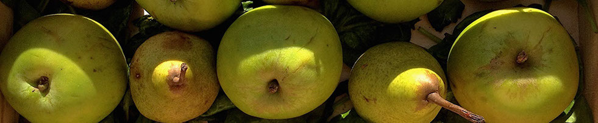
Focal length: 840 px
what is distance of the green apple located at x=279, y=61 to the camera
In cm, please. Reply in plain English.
In this image, the depth of the green apple located at x=279, y=61 is roughly 52.0 centimeters.

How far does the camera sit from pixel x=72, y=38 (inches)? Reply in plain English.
Pixel x=72, y=38 is at a depth of 22.2 inches.

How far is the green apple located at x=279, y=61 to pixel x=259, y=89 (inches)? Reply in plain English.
The distance of the green apple located at x=279, y=61 from pixel x=259, y=89 is about 1.0 inches.

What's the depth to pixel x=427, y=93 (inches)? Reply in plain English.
Pixel x=427, y=93 sits 20.4 inches from the camera.

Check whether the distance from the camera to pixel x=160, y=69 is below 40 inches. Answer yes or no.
yes

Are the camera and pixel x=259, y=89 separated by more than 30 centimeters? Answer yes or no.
yes

